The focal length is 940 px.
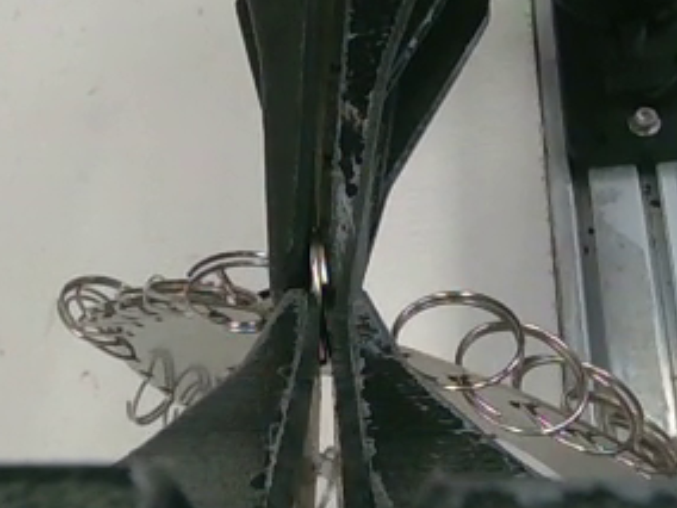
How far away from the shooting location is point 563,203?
42.4 cm

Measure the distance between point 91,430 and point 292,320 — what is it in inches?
12.65

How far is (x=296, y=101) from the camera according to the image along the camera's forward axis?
5.63 inches

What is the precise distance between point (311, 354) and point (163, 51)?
42.8cm

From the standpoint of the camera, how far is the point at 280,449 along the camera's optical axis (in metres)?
0.085

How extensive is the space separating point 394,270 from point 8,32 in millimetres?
287

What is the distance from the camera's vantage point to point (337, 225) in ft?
0.484

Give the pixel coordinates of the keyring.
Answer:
(532, 368)

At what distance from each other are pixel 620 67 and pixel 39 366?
1.007 feet

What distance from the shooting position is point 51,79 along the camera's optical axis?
0.520 metres

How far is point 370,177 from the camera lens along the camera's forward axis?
0.147 metres

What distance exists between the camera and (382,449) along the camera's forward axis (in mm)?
84

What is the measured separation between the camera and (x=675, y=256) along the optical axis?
1.320ft

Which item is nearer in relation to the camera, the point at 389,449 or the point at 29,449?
the point at 389,449

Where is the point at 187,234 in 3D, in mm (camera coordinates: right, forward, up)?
(-74, 456, 10)

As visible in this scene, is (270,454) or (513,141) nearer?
(270,454)

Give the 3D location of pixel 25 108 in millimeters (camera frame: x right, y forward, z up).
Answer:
(-175, 515, 81)

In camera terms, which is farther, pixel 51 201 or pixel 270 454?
pixel 51 201
